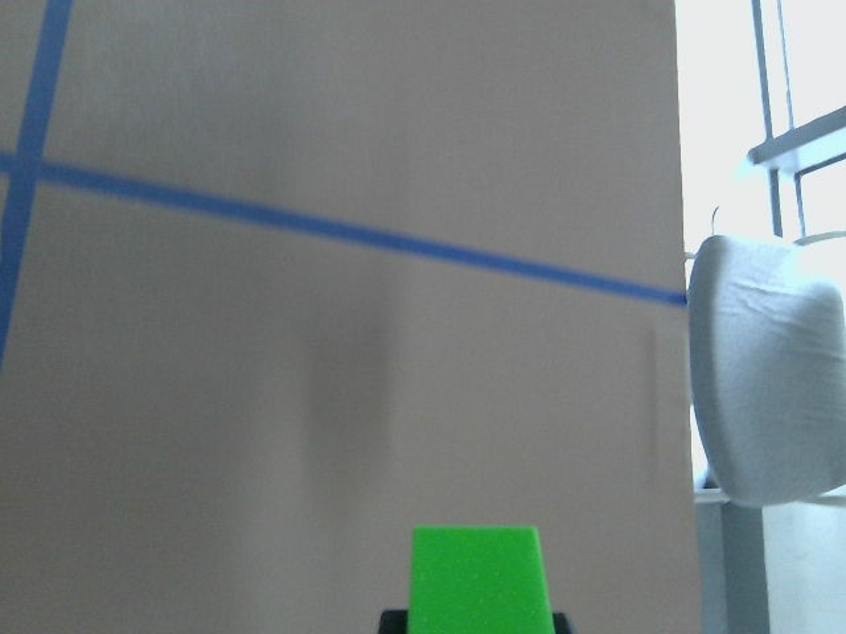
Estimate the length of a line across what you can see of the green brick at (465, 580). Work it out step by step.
True span ≈ 3.1 cm
Opposite edges: (411, 580), (545, 580)
Span in the image = 545 - 411 = 134 px
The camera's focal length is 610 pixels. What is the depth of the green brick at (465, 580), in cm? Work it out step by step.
Distance = focal length * true span / span in the image = 610 * 3.1 / 134 = 14.1 cm
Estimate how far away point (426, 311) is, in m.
0.382
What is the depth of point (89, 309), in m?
0.299
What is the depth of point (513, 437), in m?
0.399
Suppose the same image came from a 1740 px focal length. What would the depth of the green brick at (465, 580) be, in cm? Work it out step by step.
Distance = focal length * true span / span in the image = 1740 * 3.1 / 134 = 40.3 cm
